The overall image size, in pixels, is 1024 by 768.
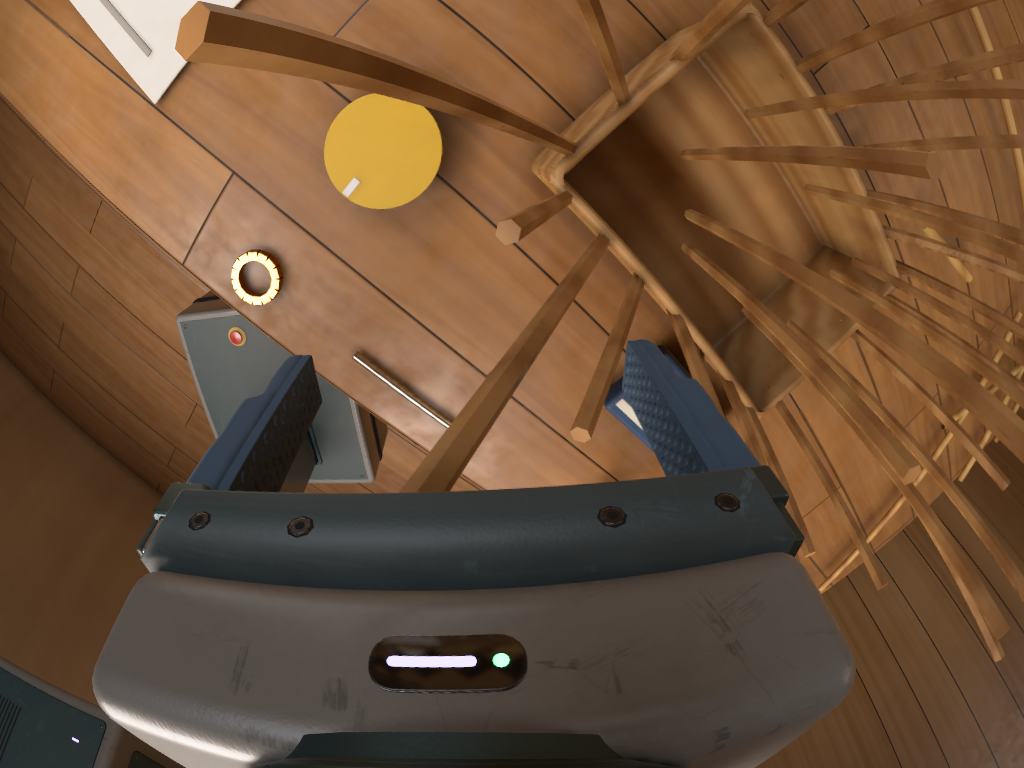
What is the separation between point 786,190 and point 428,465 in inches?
18.17

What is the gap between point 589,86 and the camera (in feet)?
1.146

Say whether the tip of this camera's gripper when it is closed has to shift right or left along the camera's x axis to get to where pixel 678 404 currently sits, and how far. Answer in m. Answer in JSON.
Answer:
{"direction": "right", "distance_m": 0.061}

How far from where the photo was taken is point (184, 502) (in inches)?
2.80

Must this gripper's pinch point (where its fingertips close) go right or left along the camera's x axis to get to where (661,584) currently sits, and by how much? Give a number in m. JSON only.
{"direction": "right", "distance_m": 0.036}

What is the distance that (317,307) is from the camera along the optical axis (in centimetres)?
43.6

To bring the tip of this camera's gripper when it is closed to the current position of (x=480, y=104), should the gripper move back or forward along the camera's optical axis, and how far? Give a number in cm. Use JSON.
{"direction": "back", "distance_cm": 3.1}

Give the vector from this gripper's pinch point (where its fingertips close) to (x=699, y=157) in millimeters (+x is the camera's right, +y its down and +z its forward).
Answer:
(129, -132, 82)

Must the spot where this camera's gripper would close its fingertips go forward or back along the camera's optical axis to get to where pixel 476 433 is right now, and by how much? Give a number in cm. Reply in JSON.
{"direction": "back", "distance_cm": 3.9}

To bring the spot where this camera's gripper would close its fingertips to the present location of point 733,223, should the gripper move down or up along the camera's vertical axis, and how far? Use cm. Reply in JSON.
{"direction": "up", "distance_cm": 15.3}

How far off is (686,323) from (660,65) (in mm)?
188

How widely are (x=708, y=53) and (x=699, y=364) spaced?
27.9 centimetres

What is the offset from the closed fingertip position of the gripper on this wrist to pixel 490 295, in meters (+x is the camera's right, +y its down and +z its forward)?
(-0.006, -0.080, 0.280)

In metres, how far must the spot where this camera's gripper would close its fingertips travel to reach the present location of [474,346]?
0.309

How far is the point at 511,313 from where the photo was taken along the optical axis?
1.490ft

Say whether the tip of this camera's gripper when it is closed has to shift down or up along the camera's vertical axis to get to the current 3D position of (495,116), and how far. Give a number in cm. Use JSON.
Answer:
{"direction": "up", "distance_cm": 8.9}

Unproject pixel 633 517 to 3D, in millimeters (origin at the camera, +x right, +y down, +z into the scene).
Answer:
(19, 21, 71)

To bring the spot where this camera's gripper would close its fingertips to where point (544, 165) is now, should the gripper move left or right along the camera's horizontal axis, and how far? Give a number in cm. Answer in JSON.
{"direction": "right", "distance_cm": 3.8}

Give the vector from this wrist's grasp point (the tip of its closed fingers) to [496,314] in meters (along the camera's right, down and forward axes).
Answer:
(0.000, -0.063, 0.291)

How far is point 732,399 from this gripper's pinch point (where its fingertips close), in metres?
0.263
